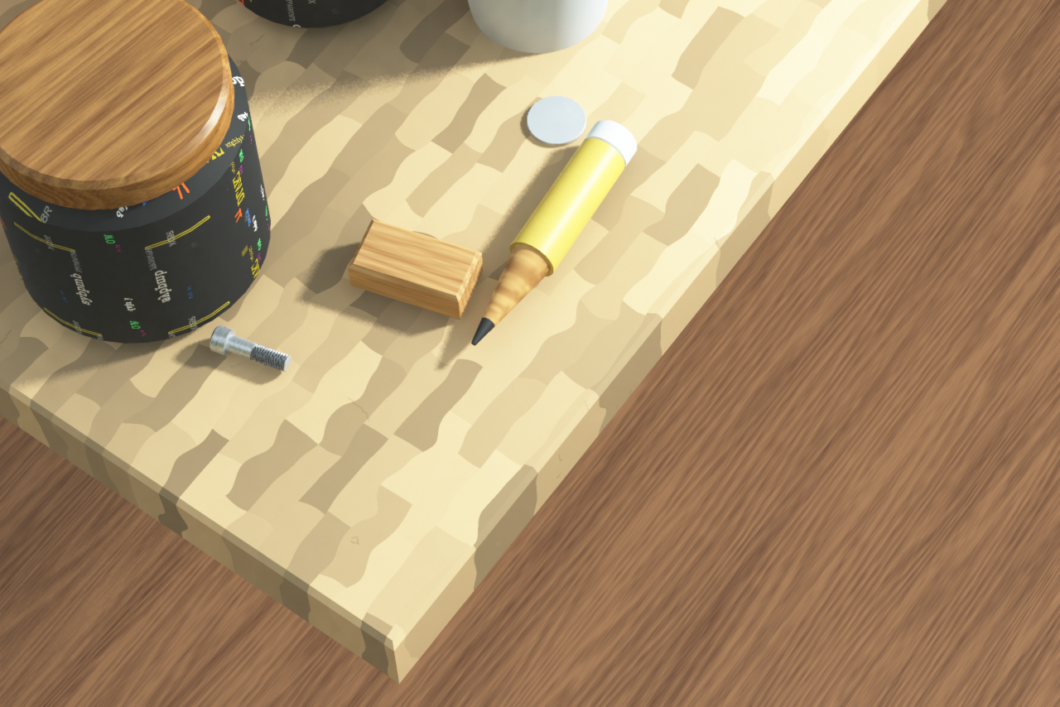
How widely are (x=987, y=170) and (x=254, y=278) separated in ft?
3.170

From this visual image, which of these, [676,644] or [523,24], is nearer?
[523,24]

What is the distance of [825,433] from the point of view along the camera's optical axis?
1.627m

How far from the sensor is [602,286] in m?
0.863

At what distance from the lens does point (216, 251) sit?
0.824m

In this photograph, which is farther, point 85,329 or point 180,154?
point 85,329

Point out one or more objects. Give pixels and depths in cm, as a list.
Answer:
- marker (560,218): 85.7 cm
- jar (127,167): 77.7 cm

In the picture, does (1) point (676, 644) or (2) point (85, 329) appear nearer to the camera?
(2) point (85, 329)

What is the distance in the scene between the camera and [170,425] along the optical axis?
838 mm

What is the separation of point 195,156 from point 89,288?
0.066m

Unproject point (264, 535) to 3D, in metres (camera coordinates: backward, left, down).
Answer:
(-0.817, 0.086, 0.059)

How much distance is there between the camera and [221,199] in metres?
0.807

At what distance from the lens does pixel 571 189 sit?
86.3 centimetres

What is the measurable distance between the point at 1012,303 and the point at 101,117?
998 millimetres

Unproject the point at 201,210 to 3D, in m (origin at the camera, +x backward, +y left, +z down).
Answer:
(-0.801, 0.105, -0.046)

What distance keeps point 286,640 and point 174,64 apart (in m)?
0.809

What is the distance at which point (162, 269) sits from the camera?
814 millimetres

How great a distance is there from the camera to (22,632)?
1.565 meters
